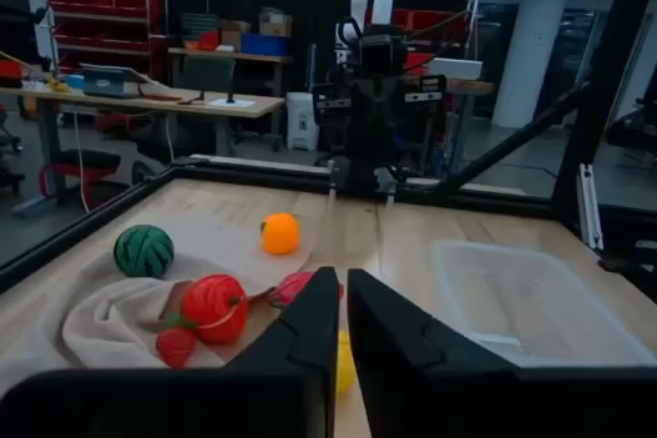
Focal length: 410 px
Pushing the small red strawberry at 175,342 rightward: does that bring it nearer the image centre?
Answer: yes
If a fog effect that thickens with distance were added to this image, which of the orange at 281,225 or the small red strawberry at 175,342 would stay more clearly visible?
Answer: the small red strawberry
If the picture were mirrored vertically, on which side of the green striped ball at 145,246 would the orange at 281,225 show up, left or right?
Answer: right
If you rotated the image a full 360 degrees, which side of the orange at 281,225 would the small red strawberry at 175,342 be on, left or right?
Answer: left
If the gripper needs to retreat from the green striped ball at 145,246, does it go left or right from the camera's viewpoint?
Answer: right
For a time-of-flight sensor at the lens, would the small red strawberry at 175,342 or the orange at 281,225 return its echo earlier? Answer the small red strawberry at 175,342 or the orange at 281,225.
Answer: the small red strawberry
